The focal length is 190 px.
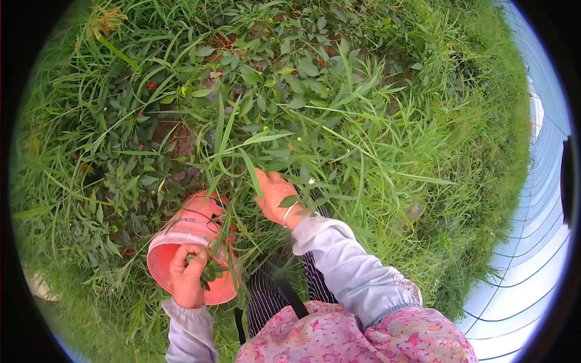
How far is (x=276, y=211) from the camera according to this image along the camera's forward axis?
0.33m

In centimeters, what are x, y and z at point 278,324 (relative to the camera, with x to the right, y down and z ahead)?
(-3.6, 36.6, 37.0)

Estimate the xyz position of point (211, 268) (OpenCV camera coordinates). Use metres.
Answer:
(-0.141, 0.152, 0.277)

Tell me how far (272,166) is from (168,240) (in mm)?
330

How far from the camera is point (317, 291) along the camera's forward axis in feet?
1.25

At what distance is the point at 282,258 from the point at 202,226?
1.756ft

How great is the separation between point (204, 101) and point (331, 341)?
545mm

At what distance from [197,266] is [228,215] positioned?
0.886 ft

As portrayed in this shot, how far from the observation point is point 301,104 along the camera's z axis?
38.3 cm

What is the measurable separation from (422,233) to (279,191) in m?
1.16

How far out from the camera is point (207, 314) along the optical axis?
0.797ft

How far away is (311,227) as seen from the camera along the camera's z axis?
0.29 meters

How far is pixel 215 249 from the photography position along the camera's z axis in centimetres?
42.9

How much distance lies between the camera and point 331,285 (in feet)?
0.94

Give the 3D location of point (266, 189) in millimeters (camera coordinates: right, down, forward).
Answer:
(-51, 15, 355)

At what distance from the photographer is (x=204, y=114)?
1.410 feet

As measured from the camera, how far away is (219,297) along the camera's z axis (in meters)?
0.51
